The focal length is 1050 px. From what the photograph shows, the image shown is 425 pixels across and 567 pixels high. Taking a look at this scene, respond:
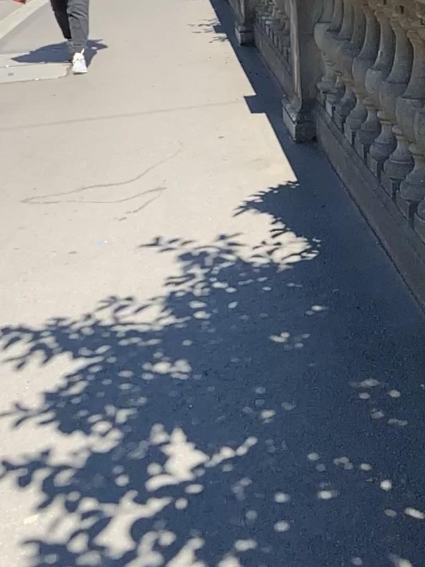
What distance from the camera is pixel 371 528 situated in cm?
225

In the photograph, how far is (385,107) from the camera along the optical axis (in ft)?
11.9

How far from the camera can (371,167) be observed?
388 cm

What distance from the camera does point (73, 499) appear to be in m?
2.48

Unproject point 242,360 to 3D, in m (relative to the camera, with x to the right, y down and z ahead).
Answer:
(0.09, 0.22, 3.04)

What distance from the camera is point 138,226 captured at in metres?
4.23

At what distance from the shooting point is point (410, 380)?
284 centimetres

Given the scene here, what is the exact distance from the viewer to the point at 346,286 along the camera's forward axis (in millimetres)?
3475

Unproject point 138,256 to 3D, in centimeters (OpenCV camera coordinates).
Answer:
(-27, -10, 392)

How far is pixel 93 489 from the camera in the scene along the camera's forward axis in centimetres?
251

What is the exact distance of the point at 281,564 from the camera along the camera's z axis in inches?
85.9

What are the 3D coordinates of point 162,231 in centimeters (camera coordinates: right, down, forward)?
(-19, -20, 415)
